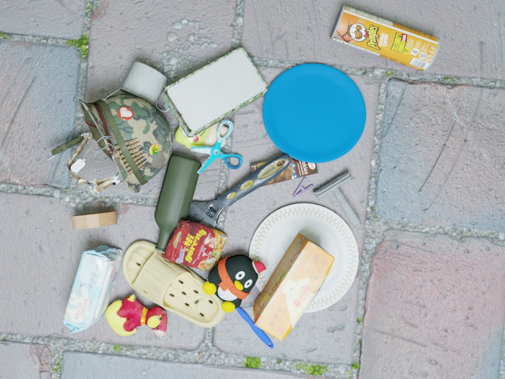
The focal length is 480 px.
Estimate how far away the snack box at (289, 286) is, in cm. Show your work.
Edges: (318, 246), (264, 331)
Real size across the line of sight ≈ 20.8 cm
Size in the image = √((318 − 264)² + (331 − 246)²) = 101 px
Distance from the camera = focal length × real size ÷ size in the image = 480 × 20.8 ÷ 101 = 98.9 cm
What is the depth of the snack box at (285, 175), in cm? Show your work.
Edges: (250, 172), (317, 167)
Real size across the line of sight ≈ 14.7 cm
Size in the image = √((317 − 250)² + (172 − 167)²) = 67 px
Distance from the camera = focal length × real size ÷ size in the image = 480 × 14.7 ÷ 67 = 105.3 cm
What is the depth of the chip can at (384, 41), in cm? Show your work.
Edges: (337, 21), (435, 57)
Real size across the line of sight ≈ 22.4 cm
Size in the image = √((435 − 337)² + (57 − 21)²) = 104 px
Distance from the camera = focal length × real size ÷ size in the image = 480 × 22.4 ÷ 104 = 103.4 cm
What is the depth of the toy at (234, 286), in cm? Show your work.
Edges: (261, 261), (224, 311)
Real size across the line of sight ≈ 13.1 cm
Size in the image = √((261 − 224)² + (311 − 261)²) = 62 px
Distance from the camera = focal length × real size ÷ size in the image = 480 × 13.1 ÷ 62 = 101.4 cm
